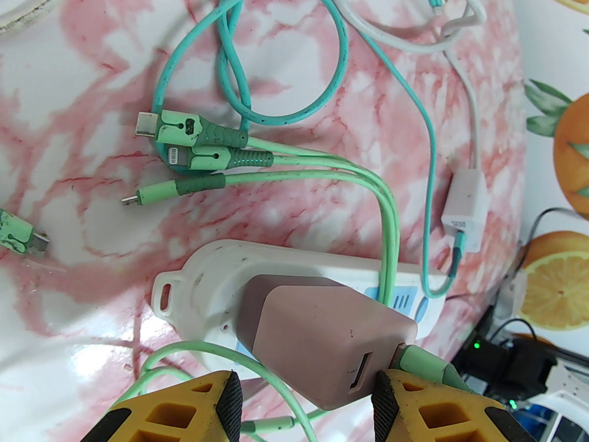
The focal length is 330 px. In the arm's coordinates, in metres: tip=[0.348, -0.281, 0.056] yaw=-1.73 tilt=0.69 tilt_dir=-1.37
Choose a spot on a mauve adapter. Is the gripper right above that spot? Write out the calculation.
Mauve adapter: pixel (322, 342)
Where the gripper would land: (286, 374)
Gap right in the image ≈ 0.000 m
Gap up in the image ≈ 0.021 m
Image right, in the arm's axes = (cos(yaw), sin(yaw)) = (cos(-1.73), sin(-1.73)) = (-0.159, -0.987)
Image up, in the arm's axes = (-sin(yaw), cos(yaw)) = (0.987, -0.159)
Move = gap right * image right + gap up * image up = 0.000 * (-0.159, -0.987) + 0.021 * (0.987, -0.159) = (0.021, -0.003) m
Target = tip + move = (0.348, -0.281) + (0.021, -0.003) = (0.369, -0.284) m
Distance to move = sqrt(0.021^2 + (-0.003)^2) = 0.021 m
Lined up (within 0.02 m)? 0.021 >= 0.02, so no
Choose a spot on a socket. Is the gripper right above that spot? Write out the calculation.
Socket: pixel (195, 284)
Where the gripper would land: (286, 374)
Gap right in the image ≈ -0.011 m
Gap up in the image ≈ 0.019 m
Image right, in the arm's axes = (cos(yaw), sin(yaw)) = (cos(-1.73), sin(-1.73)) = (-0.159, -0.987)
Image up, in the arm's axes = (-sin(yaw), cos(yaw)) = (0.987, -0.159)
Move = gap right * image right + gap up * image up = -0.011 * (-0.159, -0.987) + 0.019 * (0.987, -0.159) = (0.021, 0.008) m
Target = tip + move = (0.348, -0.281) + (0.021, 0.008) = (0.369, -0.273) m
Distance to move = sqrt(0.021^2 + 0.008^2) = 0.022 m
Lined up (within 0.02 m)? 0.022 >= 0.02, so no
